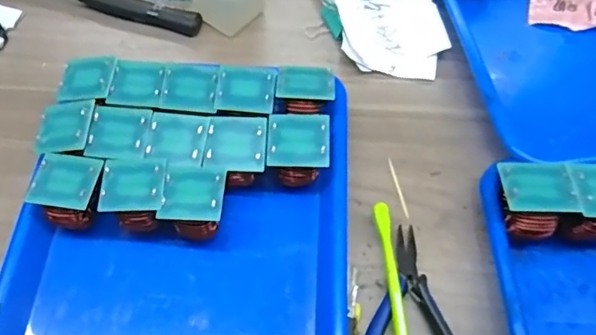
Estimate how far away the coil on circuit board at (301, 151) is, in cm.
40.2
